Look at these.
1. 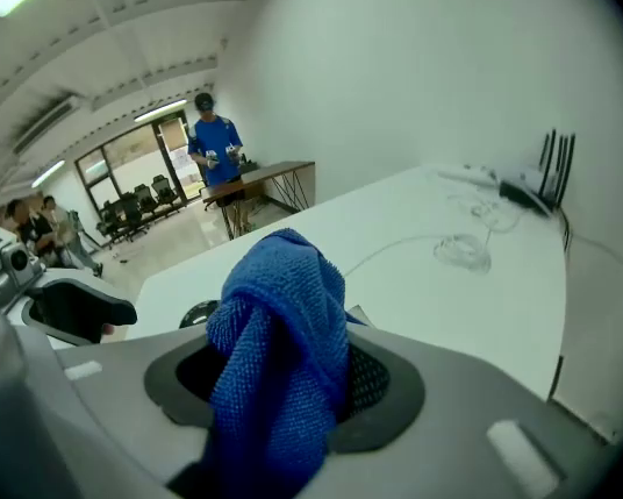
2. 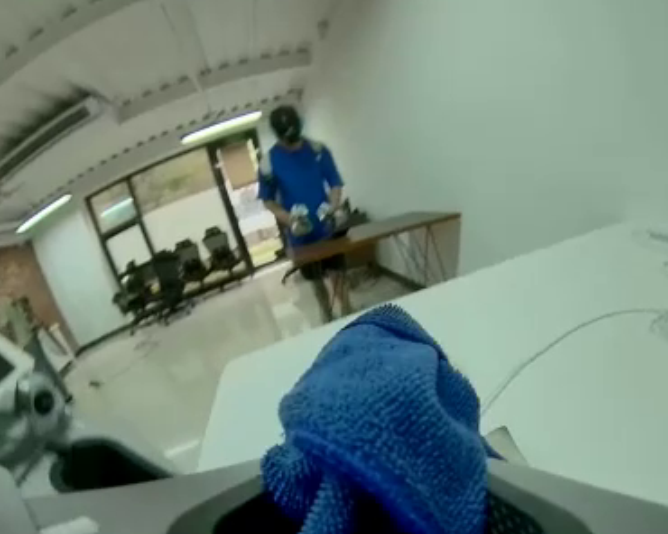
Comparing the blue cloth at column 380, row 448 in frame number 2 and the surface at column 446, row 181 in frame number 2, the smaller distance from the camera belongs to the blue cloth at column 380, row 448 in frame number 2.
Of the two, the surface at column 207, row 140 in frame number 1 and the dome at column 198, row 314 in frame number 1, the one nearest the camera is the dome at column 198, row 314 in frame number 1.
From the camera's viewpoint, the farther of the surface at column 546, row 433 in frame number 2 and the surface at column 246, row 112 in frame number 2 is the surface at column 246, row 112 in frame number 2.
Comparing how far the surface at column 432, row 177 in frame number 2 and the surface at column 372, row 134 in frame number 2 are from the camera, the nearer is the surface at column 432, row 177 in frame number 2.
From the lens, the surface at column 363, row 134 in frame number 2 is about 8.0 feet away.
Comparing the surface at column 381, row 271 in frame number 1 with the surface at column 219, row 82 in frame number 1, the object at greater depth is the surface at column 219, row 82 in frame number 1.
